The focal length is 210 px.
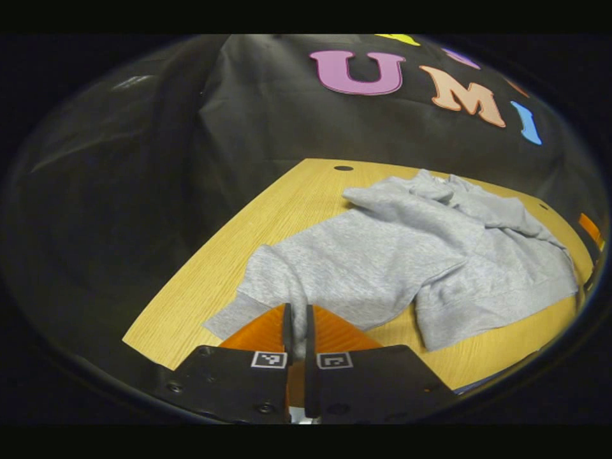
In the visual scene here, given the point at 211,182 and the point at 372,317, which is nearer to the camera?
the point at 372,317

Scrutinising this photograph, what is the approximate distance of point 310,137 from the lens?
690 millimetres

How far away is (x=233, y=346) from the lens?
0.081m

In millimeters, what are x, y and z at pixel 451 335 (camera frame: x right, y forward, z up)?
(119, 111, -96)

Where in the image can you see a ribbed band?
(226, 316)

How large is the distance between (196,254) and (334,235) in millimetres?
169

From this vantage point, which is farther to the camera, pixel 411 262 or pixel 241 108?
pixel 241 108

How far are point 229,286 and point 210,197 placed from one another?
2.095 ft

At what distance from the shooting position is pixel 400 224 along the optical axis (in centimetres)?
24.2

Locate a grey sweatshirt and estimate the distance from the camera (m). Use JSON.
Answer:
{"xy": [404, 255], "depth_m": 0.195}

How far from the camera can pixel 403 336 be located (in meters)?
0.130

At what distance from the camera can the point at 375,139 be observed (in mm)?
666

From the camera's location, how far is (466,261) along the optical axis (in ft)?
0.529

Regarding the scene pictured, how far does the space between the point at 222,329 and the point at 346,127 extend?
75.9 centimetres

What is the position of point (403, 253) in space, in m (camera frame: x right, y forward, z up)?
(0.104, 0.199, -0.028)

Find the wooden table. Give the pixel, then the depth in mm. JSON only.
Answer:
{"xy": [276, 210], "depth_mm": 319}

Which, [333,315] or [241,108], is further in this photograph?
[241,108]

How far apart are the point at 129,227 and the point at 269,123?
0.609 meters

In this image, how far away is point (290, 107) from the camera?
2.019ft

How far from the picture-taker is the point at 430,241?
0.204 m
